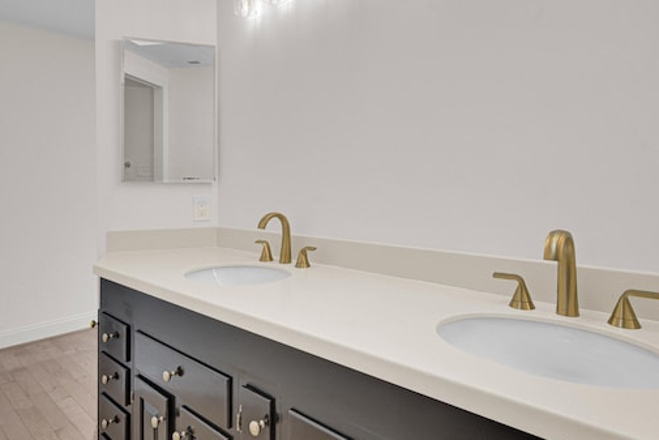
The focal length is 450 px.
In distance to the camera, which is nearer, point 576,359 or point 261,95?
point 576,359

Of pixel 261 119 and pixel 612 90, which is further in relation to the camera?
pixel 261 119

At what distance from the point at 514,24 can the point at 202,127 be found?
4.50ft

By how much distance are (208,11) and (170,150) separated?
2.14ft

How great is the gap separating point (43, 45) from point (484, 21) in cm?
333

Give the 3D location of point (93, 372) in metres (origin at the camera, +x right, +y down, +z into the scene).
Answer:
(-1.46, 0.95, 2.78)

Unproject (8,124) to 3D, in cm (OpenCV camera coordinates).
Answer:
(-221, -65, 311)

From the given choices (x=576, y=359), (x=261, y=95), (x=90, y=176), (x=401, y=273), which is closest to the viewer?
(x=576, y=359)

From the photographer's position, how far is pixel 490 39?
114 centimetres

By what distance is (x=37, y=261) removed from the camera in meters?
3.31

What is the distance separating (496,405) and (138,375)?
1190 mm

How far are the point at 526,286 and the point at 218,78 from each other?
159 cm

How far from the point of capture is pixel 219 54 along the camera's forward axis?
6.64 feet

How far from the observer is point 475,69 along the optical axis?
117 cm

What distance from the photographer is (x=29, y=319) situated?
3295 mm

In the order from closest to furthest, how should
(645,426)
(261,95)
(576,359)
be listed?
(645,426), (576,359), (261,95)

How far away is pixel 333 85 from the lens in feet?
4.97

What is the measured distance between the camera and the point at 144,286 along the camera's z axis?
130cm

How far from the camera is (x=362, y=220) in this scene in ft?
4.76

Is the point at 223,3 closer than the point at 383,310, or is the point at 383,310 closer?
the point at 383,310

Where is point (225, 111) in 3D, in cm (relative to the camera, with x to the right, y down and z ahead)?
(-46, -48, 200)

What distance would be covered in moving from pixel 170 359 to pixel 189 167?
3.27ft

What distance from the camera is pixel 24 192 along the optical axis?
10.5 feet
